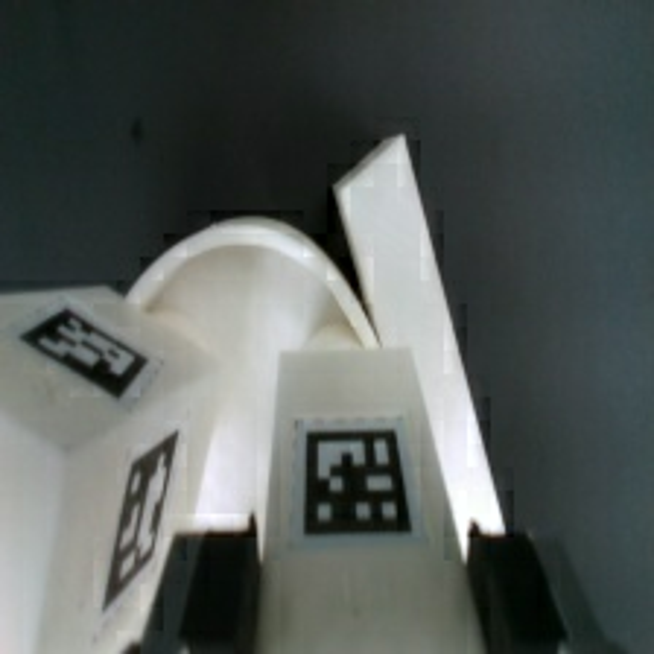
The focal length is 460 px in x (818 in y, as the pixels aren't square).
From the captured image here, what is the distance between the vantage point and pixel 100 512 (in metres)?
0.086

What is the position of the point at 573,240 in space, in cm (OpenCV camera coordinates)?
(8.9, -1.7, 17.0)

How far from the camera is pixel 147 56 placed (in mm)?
153

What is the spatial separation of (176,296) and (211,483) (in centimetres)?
4.1

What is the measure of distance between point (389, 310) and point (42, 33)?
123 mm

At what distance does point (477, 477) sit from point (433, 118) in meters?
0.070

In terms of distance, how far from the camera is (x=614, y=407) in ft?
0.583

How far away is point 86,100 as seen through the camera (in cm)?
15.3

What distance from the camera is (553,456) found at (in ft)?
0.584

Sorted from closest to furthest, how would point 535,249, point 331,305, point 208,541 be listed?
point 208,541 → point 331,305 → point 535,249

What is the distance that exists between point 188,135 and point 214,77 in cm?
1.4

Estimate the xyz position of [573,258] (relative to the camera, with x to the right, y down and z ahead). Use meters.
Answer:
(0.089, -0.013, 0.170)

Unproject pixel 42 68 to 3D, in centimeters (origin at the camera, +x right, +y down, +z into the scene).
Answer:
(-9.5, -4.7, 15.1)

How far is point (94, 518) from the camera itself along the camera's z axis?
0.277 ft

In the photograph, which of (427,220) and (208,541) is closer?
(208,541)

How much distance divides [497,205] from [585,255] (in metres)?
0.035

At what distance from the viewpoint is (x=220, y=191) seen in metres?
0.159

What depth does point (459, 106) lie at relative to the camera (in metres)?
0.162

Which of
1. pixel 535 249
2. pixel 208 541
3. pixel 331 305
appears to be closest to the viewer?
pixel 208 541

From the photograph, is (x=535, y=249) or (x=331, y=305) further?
(x=535, y=249)

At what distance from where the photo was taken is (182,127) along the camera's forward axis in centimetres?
15.6

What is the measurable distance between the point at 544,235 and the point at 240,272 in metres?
0.109

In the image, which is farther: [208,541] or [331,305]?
[331,305]
